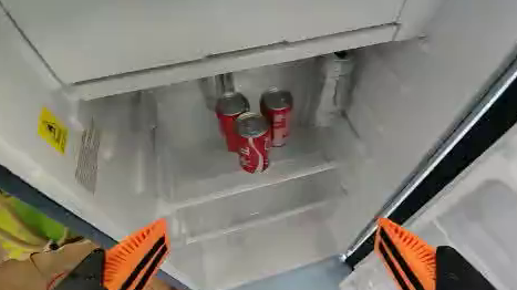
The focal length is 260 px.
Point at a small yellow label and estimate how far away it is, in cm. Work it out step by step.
Location: (53, 128)
Opposite edges: (39, 117), (66, 144)
Size in the image = √((66 − 39)² + (144 − 117)²) = 38 px
Actual size ≈ 3.1 cm
Depth = focal length × actual size ÷ size in the image = 260 × 3.1 ÷ 38 = 21.2 cm
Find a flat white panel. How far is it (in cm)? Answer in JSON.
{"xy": [205, 0], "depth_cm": 20.3}
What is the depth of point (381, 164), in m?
0.47
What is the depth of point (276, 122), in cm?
44.9
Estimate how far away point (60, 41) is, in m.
0.20
